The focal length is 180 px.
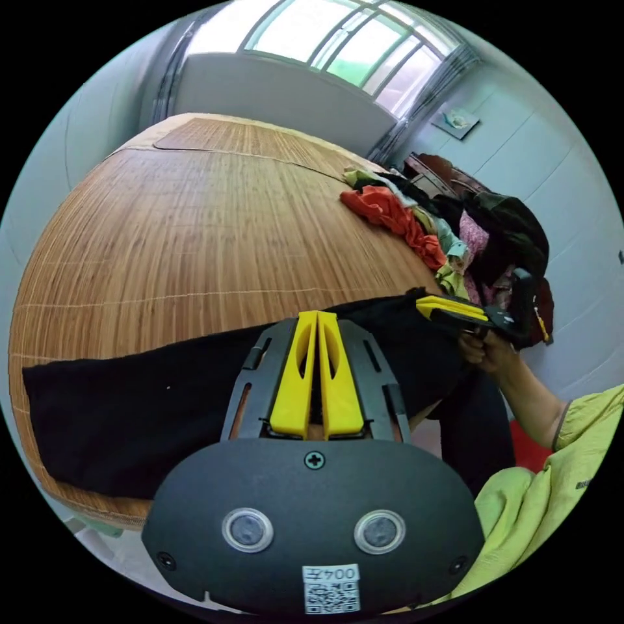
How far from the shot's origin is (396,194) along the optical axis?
0.56 meters

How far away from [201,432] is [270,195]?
0.46 meters

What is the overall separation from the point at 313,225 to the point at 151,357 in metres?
0.38

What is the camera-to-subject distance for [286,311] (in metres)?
0.26

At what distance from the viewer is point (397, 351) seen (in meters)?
0.29

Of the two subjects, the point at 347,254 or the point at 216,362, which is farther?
the point at 347,254

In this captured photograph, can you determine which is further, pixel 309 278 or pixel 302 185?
pixel 302 185

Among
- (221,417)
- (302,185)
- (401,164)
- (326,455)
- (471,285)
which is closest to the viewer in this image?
(326,455)

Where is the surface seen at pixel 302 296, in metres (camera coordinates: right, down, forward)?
(-0.017, -0.033, 0.281)

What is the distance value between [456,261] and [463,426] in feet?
1.96

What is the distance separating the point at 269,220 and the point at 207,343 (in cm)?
26.7

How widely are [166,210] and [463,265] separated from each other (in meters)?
0.96

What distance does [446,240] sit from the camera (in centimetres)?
62.3

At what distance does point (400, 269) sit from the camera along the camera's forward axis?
1.558 ft

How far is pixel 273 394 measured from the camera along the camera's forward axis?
0.07m

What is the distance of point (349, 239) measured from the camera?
42.2cm

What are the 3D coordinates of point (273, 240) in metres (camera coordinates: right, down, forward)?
(-0.072, -0.138, 0.307)

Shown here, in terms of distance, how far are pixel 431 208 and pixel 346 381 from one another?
88.5 cm

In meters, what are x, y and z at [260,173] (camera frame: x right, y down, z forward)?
(-0.148, -0.398, 0.404)

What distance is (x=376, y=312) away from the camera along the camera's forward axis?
30.9 centimetres

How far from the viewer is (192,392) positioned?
14.8 cm

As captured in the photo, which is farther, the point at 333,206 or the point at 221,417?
the point at 333,206

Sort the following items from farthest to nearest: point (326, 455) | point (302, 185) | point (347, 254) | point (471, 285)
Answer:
point (471, 285), point (302, 185), point (347, 254), point (326, 455)
